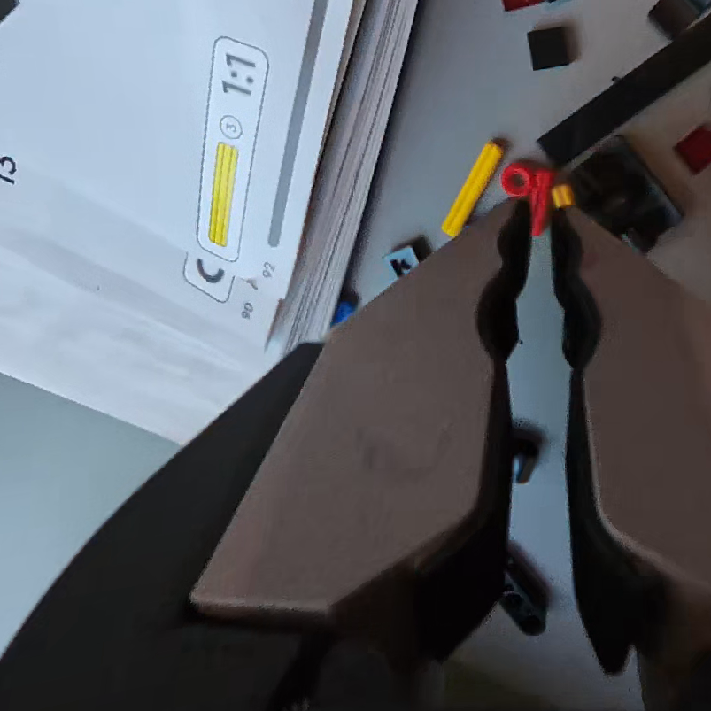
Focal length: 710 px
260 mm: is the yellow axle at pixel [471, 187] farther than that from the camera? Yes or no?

no

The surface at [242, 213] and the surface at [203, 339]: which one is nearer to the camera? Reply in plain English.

The surface at [242, 213] is closer.

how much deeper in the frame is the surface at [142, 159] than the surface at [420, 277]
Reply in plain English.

Looks like 54 mm.

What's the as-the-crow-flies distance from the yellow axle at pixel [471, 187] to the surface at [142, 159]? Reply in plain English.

It's about 69 mm.

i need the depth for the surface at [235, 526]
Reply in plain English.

It's about 79 mm away.

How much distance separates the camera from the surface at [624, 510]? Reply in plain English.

I'd estimate 70 mm.

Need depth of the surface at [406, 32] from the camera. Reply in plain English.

The surface at [406, 32] sits about 145 mm away.

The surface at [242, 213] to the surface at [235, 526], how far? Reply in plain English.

90 mm or so.

